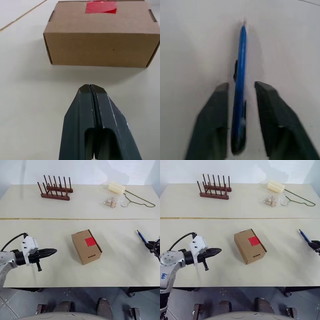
In this image, the depth of the surface at x=197, y=62 is roughly 11 centimetres.
The actual distance between the blue cutter @ x=240, y=83 and the surface at x=257, y=45 is close to 6 centimetres.
The blue cutter @ x=240, y=83 sits 10 centimetres from the camera.
The surface at x=242, y=104 is at a depth of 9 centimetres.
The surface at x=271, y=66 lies at roughly 13 centimetres from the camera.
The distance from the camera to the surface at x=257, y=45 comes out to 13 centimetres.
From the viewpoint of this photo, the surface at x=239, y=67 is 10 centimetres away.
Taking depth into account, the surface at x=235, y=133 and the surface at x=239, y=67 are 5 centimetres apart.
